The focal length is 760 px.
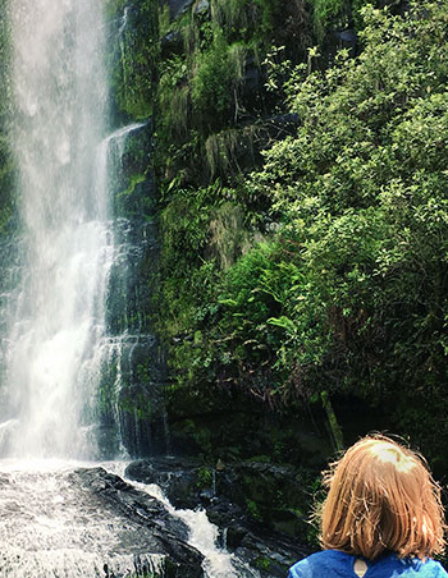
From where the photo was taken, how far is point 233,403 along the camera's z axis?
43.2 feet

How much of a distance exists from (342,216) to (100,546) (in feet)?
18.7

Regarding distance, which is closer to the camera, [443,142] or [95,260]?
[443,142]

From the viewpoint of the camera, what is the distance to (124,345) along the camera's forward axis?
15625mm

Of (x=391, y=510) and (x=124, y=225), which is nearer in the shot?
(x=391, y=510)

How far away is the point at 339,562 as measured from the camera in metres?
2.04

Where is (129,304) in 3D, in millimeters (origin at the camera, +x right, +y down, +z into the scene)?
(-2039, 356, 16338)

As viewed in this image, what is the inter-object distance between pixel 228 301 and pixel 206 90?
549 centimetres

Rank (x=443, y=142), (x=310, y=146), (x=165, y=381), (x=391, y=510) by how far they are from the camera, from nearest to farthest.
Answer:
(x=391, y=510) < (x=443, y=142) < (x=310, y=146) < (x=165, y=381)

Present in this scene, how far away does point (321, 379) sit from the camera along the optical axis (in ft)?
37.1

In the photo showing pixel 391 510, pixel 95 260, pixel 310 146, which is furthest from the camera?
pixel 95 260

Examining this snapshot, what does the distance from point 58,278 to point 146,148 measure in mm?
3819

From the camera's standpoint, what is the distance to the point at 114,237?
17796 mm

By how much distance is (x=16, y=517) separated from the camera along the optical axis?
435 inches

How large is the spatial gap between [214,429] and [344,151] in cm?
555

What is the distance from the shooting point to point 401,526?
6.60 feet

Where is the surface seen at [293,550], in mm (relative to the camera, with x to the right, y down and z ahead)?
(1069, 3987, 11256)

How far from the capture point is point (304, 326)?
35.0 feet

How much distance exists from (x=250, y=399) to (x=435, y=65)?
19.2 feet

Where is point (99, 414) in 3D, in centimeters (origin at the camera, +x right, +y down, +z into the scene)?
(-251, 254, 1496)

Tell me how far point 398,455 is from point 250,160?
13.9 metres

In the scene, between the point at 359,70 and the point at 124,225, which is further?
the point at 124,225

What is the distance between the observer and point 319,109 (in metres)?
11.3
